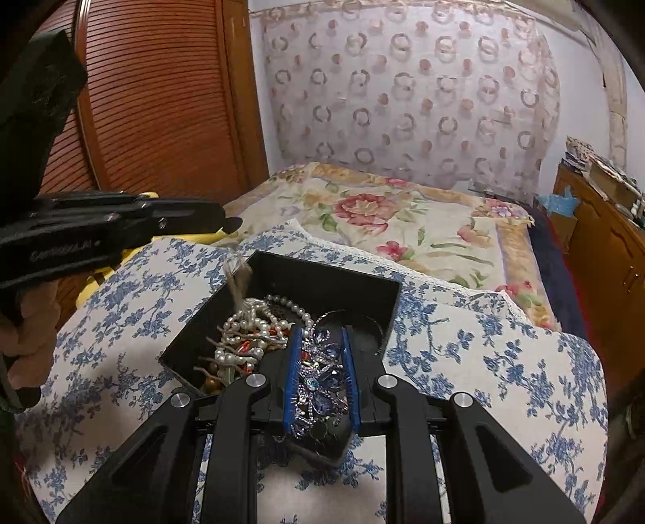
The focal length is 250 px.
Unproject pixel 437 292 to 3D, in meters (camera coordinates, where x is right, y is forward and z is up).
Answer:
(0.290, 0.573, -0.050)

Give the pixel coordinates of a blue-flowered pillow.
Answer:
(484, 363)

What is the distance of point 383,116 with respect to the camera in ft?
5.064

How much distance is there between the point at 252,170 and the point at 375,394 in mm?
1454

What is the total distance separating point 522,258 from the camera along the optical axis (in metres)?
0.667

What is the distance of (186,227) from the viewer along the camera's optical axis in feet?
0.383

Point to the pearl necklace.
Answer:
[250,323]

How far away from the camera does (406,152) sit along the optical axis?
1.655m

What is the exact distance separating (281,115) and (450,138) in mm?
1390

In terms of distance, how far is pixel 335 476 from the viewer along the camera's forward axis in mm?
121

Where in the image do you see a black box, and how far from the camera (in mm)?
(323, 273), 196 mm

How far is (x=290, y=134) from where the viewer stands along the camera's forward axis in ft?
6.292

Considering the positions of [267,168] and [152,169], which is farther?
[267,168]

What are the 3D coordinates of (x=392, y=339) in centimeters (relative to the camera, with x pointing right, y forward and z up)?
(6.0, 20.1, -5.8)

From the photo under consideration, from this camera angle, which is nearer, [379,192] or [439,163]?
[379,192]

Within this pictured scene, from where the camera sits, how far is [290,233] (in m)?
0.785

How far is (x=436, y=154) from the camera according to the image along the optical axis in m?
1.561

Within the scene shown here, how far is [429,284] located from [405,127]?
148.0 cm

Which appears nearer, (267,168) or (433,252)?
(433,252)

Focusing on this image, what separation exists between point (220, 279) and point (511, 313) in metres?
0.605
